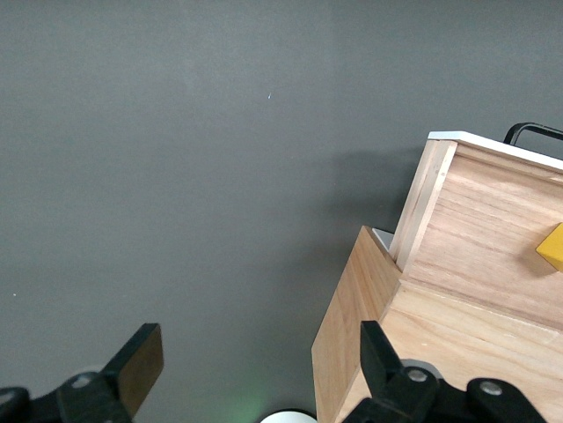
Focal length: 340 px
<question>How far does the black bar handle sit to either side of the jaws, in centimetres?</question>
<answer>30.0 right</answer>
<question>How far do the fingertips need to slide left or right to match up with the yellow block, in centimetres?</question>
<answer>34.4 right</answer>
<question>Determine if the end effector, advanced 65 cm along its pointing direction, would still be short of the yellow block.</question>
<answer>No</answer>
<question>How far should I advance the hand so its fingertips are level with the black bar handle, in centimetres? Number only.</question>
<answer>23.0</answer>
